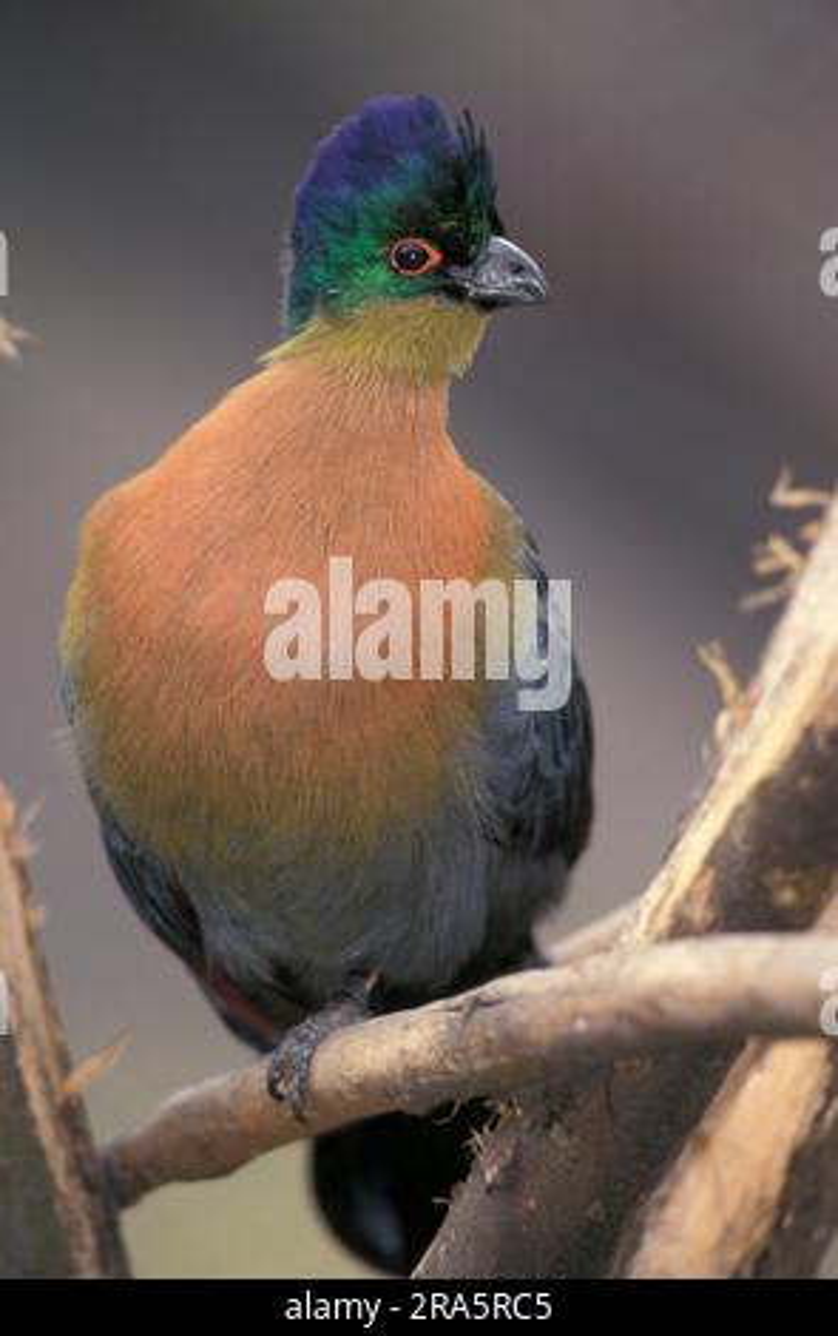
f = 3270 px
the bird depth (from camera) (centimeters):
69.9
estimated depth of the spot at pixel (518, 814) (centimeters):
74.8
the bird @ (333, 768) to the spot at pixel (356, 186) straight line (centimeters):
13.0
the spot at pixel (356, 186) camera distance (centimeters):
72.2
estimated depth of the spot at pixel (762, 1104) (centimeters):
60.1
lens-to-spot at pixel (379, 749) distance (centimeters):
70.2
